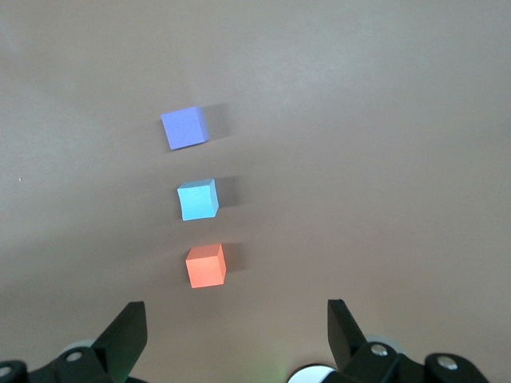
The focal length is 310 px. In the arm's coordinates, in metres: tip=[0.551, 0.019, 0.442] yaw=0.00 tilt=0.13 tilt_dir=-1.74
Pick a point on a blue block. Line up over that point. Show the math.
Blue block: at (185, 127)
Spot straight below the gripper: (254, 168)
Gap right in the image ≈ -0.111 m
Gap up in the image ≈ 0.080 m
Image right, in the arm's axes = (cos(yaw), sin(yaw)) = (cos(0.00), sin(0.00)) = (1.000, 0.000)
Image up, in the arm's axes = (-sin(yaw), cos(yaw)) = (0.000, 1.000)
Move = gap right × image right + gap up × image up = -0.111 × (1.000, 0.000) + 0.080 × (0.000, 1.000) = (-0.111, 0.080) m
Goal = tip + move = (0.551, 0.019) + (-0.111, 0.080) = (0.440, 0.099) m
Length of the move = √((-0.111)² + 0.080²) = 0.137 m
Lined up already (within 0.02 m)? 0.137 ≥ 0.02, so no
